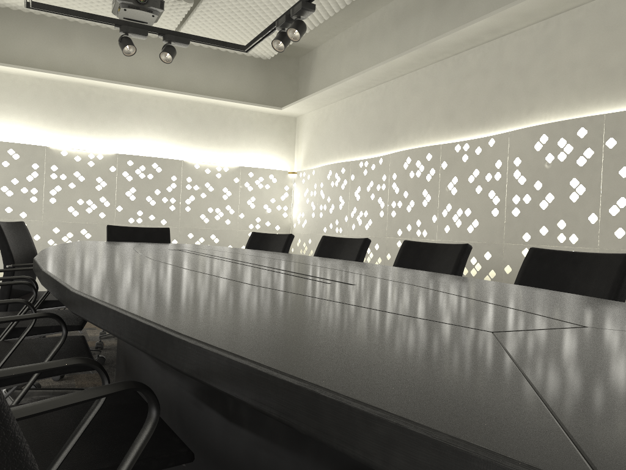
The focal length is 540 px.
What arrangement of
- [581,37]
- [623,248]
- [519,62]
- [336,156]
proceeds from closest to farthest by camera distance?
[623,248] → [581,37] → [519,62] → [336,156]

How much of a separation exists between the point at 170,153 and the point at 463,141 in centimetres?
301

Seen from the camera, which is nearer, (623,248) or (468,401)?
(468,401)

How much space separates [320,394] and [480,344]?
0.87ft

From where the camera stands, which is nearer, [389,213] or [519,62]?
[519,62]

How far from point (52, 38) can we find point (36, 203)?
4.88ft

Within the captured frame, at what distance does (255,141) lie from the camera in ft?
18.9

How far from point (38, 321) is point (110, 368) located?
0.92 metres

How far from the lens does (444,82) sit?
3.78m

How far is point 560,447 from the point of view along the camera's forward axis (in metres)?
0.31

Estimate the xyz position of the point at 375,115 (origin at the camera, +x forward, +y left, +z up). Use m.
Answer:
(4.55, -0.53, 1.00)

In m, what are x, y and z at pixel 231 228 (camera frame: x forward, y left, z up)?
(5.50, 0.82, 0.07)

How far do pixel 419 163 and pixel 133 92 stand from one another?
113 inches

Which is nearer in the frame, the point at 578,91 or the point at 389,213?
the point at 578,91

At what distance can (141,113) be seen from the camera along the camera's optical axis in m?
5.22

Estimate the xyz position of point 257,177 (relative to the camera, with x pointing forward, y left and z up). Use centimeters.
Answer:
(560, 58, 60)

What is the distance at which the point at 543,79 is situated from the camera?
120 inches

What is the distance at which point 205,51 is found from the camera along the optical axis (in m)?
5.48

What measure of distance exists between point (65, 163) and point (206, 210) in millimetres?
1330

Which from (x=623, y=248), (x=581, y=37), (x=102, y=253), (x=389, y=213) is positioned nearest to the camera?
(x=102, y=253)

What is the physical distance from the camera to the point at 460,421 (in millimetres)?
342

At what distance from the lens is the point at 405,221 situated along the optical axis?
4023mm

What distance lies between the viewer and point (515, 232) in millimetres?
3086
